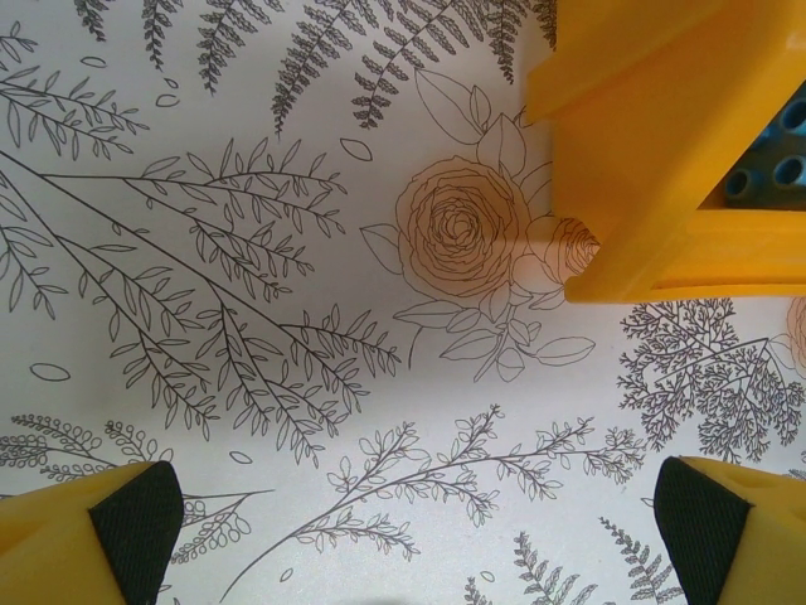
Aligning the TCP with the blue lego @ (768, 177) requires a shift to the right.
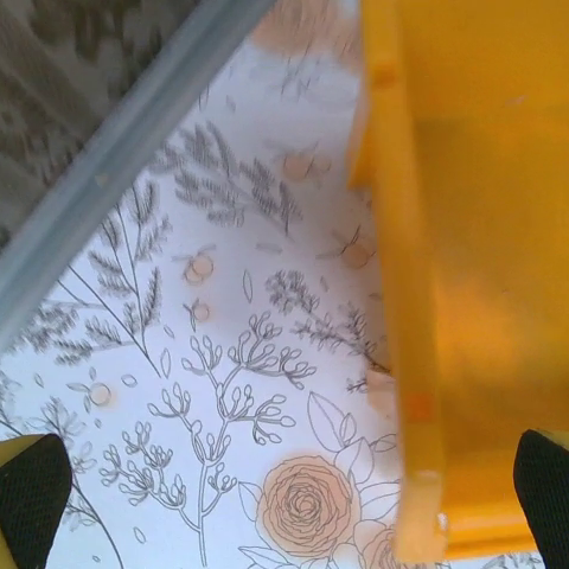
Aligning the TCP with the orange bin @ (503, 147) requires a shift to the right.
